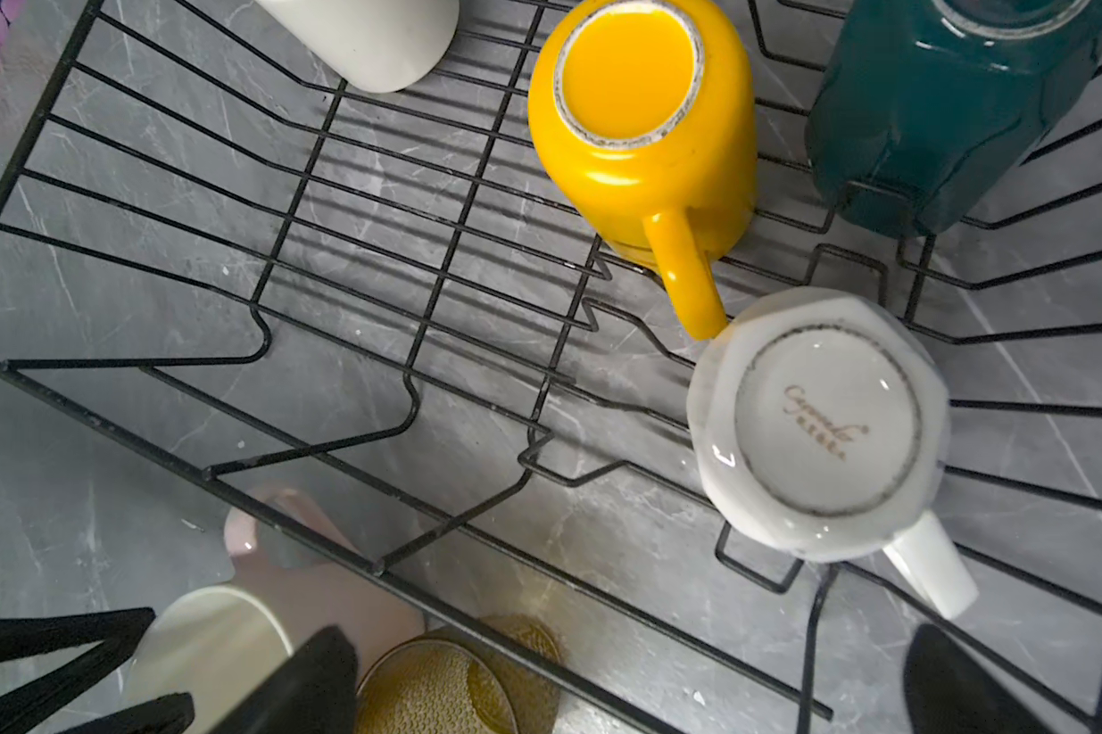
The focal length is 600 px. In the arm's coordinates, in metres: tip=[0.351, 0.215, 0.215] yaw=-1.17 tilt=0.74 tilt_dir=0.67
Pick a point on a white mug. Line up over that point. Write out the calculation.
White mug: at (818, 392)
Where the gripper would land: (712, 543)
Error right in the picture ≈ 0.039 m
Error up in the picture ≈ 0.046 m
Picture right, in the arm's axes = (cos(yaw), sin(yaw)) = (cos(-1.17), sin(-1.17)) = (0.390, -0.921)
Picture up, in the arm's axes = (-sin(yaw), cos(yaw)) = (0.921, 0.390)
Move = error right × picture right + error up × picture up = 0.039 × (0.390, -0.921) + 0.046 × (0.921, 0.390) = (0.058, -0.018) m
New position = tip + move = (0.351, 0.215) + (0.058, -0.018) = (0.409, 0.197) m
Length of the move = √(0.058² + (-0.018)²) = 0.061 m
Already lined up (within 0.02 m)? 0.061 ≥ 0.02, so no
